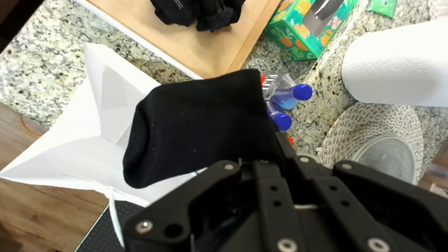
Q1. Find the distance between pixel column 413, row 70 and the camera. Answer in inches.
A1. I'd say 16.8 in.

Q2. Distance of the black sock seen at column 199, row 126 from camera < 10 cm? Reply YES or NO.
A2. NO.

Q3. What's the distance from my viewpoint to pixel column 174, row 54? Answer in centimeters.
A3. Its depth is about 53.5 cm.

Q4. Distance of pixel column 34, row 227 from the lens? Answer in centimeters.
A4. Roughly 126.8 cm from the viewpoint.

